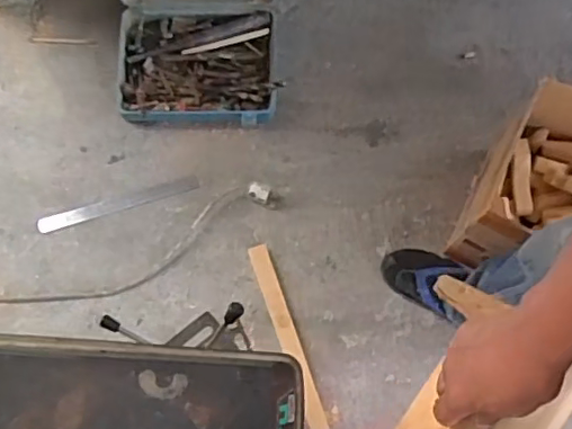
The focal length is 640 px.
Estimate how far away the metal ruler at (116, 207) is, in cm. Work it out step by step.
Edge pixels: (37, 228), (197, 181)
True span ≈ 33.6 cm
Span in pixels = √((197 - 37)² + (228 - 181)²) = 167 px
Distance = focal length · true span / span in pixels = 640 · 33.6 / 167 = 128.8 cm
